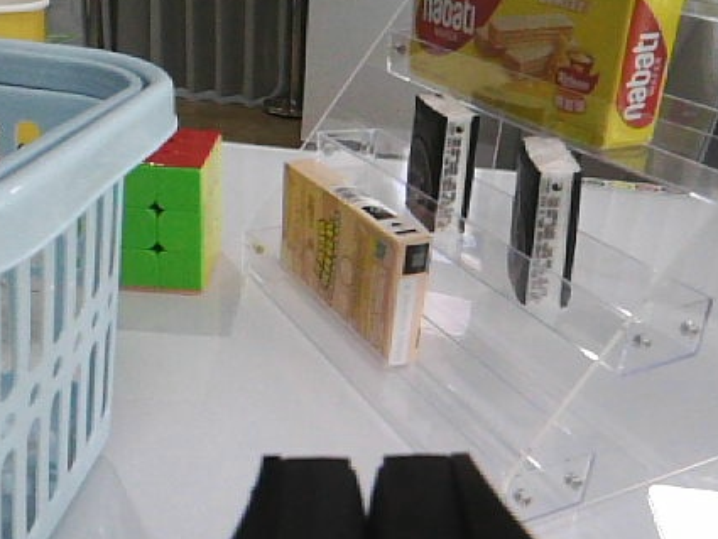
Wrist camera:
Which is nearest the camera out of the colour cube seen at [173, 206] and the yellow nabati box seen at [551, 34]? -> the yellow nabati box
how far is the small yellow box seen at [355, 252] from the spot at [553, 41] in real life -> around 0.164 m
please estimate depth for the small yellow box seen at [355, 252] -> around 0.508 m
